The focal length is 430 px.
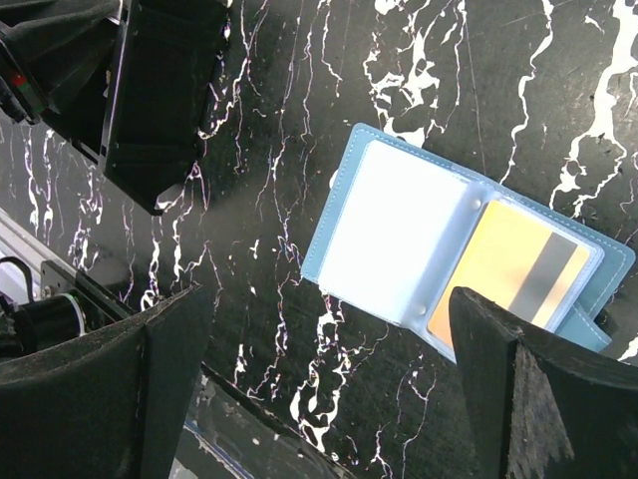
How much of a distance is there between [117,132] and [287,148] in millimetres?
113

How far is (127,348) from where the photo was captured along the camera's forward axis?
0.095 metres

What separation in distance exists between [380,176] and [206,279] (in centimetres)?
21.2

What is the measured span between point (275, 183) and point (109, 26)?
0.522 feet

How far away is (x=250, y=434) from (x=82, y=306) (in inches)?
10.53

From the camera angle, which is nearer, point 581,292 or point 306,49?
point 581,292

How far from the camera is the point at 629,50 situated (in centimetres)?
18.2

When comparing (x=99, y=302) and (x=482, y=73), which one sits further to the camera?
(x=99, y=302)

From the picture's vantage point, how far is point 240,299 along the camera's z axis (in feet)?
1.193

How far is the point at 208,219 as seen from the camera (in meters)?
0.373

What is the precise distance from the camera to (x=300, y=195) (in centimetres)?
30.8

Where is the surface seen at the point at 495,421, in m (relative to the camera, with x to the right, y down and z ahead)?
(0.043, 0.044, 0.100)

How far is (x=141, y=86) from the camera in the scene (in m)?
0.299

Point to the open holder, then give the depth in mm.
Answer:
(396, 239), 242 mm

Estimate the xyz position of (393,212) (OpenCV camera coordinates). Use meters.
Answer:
(0.042, -0.015, 0.239)

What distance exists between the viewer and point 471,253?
22.6 centimetres

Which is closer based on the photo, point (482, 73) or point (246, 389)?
point (482, 73)

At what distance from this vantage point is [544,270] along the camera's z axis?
20.0 cm
